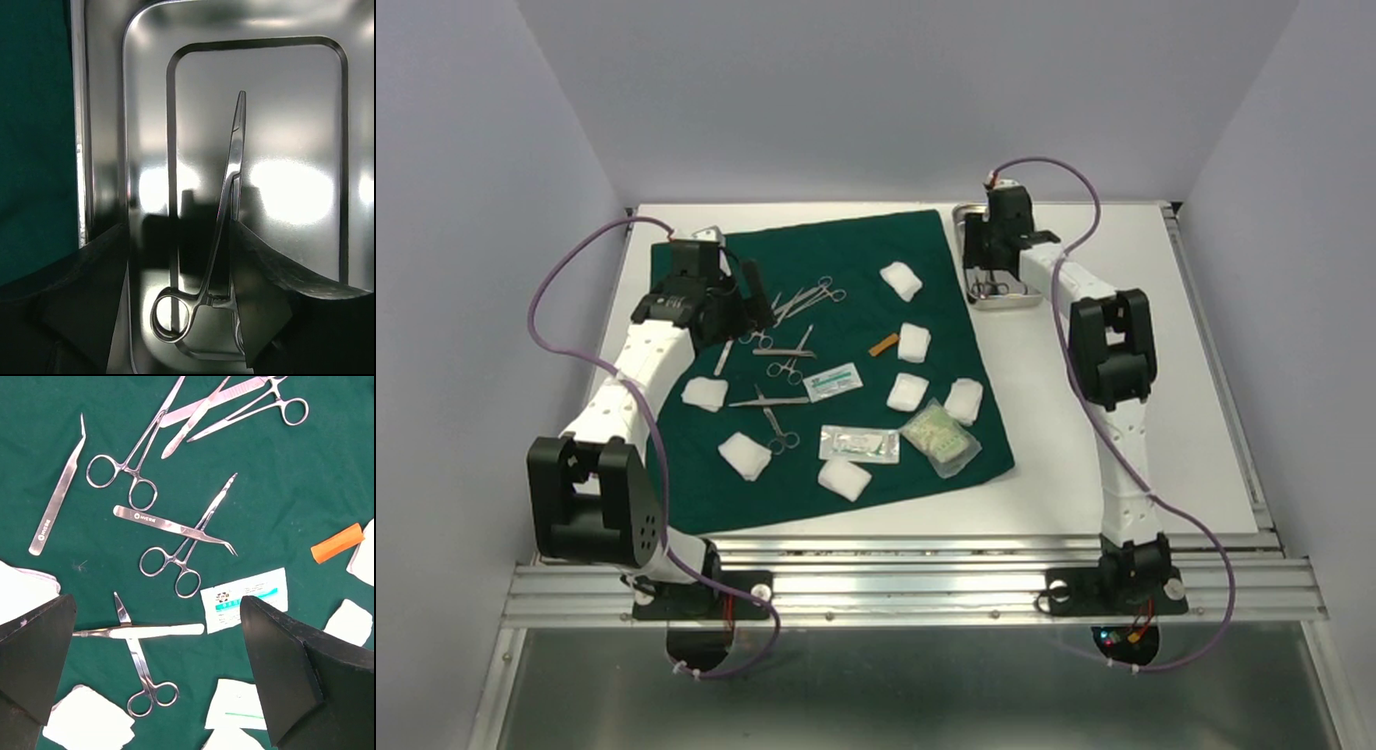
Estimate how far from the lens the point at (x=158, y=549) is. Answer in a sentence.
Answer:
The point at (x=158, y=549) has a depth from the camera of 28.2 cm.
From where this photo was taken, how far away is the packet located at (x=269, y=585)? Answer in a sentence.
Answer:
From where the picture was taken, the packet located at (x=269, y=585) is about 32.2 cm away.
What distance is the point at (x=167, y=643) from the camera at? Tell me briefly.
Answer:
The depth at the point at (x=167, y=643) is 30.1 cm.
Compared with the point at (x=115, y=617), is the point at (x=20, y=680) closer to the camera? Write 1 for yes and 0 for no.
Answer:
1
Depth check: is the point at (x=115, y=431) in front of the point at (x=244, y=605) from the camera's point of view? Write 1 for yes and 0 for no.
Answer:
0
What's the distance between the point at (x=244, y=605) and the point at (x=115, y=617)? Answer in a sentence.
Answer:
The estimated distance from the point at (x=115, y=617) to the point at (x=244, y=605) is 16.7 cm.
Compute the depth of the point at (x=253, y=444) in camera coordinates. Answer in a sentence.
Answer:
The point at (x=253, y=444) appears at a camera distance of 29.1 cm.
